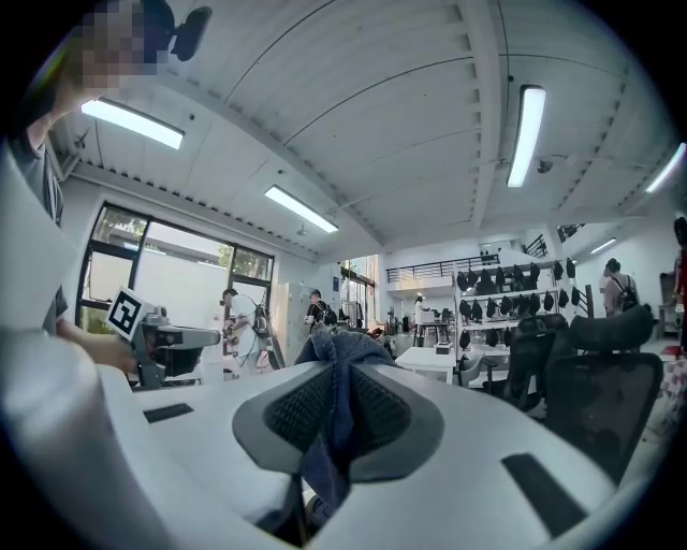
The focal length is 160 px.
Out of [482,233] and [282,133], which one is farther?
[482,233]

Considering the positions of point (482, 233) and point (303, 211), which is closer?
point (303, 211)

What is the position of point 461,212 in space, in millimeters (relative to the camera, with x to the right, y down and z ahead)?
(2096, -1202, 2407)

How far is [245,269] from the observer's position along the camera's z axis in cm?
324.3

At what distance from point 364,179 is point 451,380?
2500mm

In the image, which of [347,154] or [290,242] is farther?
[290,242]

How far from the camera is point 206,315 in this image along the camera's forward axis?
2523mm

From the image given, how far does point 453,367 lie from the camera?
4.378 ft

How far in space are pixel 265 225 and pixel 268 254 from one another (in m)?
0.834

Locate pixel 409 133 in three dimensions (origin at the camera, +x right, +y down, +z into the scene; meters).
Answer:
(0.667, -1.467, 1.245)

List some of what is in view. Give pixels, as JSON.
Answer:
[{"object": "cloth", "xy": [339, 404]}]

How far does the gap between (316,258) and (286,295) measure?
168.1 centimetres

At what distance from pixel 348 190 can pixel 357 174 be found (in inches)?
13.12

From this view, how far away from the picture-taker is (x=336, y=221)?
2.908 m

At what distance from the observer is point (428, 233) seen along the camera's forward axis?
3131 millimetres

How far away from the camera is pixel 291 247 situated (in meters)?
3.859

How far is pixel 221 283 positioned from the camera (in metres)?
2.827

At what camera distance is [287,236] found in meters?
3.598
